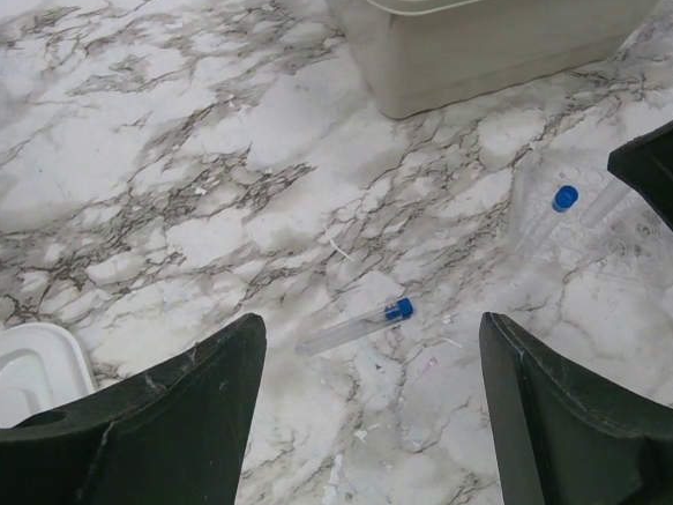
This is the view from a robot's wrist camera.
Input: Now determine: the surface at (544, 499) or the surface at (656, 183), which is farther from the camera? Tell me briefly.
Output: Farther: the surface at (656, 183)
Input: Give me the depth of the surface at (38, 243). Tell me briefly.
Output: About 39.7 centimeters from the camera.
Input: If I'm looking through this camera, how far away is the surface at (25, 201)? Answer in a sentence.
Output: I'd estimate 41.1 centimeters.
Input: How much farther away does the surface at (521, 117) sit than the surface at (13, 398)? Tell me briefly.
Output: by 9.6 centimeters
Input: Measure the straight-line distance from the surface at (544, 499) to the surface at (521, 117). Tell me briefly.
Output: Roughly 40.4 centimeters.
